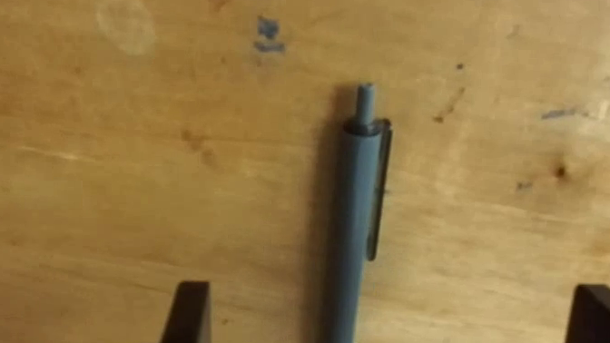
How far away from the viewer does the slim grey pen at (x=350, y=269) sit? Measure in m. 0.197 m
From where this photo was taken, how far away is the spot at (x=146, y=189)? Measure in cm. 19.0 cm
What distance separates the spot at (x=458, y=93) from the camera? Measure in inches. 7.2 in
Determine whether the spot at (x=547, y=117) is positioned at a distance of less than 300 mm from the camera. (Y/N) Y
